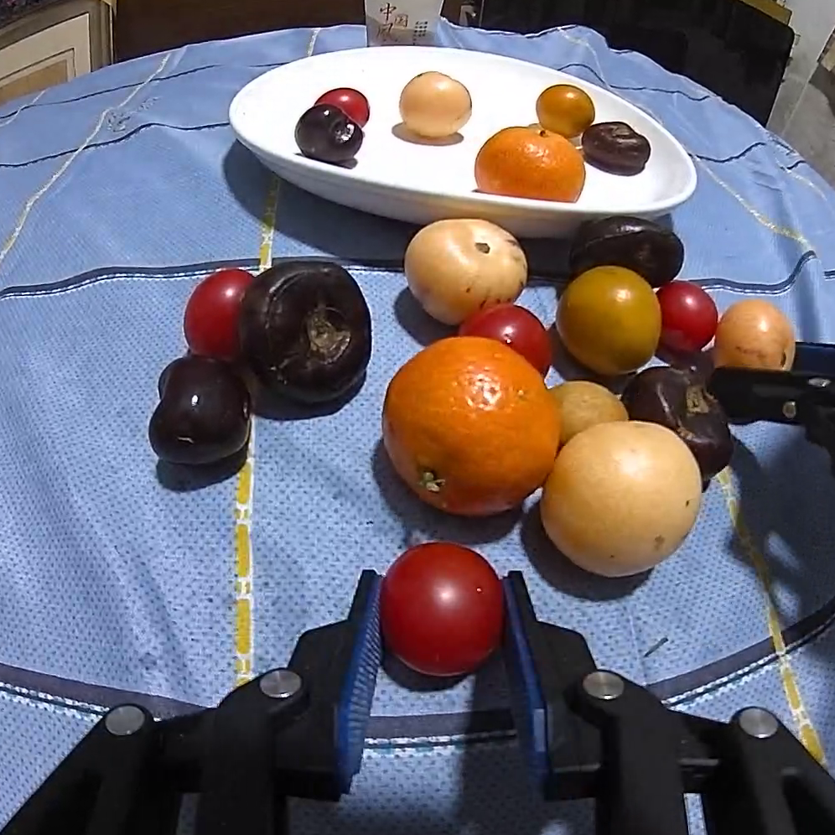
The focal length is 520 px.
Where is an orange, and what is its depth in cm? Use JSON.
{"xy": [468, 414], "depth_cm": 11.5}
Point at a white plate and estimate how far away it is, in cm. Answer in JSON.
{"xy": [370, 187], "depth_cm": 16.6}
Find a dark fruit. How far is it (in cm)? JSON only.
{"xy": [304, 324], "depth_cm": 13.9}
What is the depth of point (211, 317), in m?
0.14
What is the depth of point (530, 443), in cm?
11.8
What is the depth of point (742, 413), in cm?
16.0
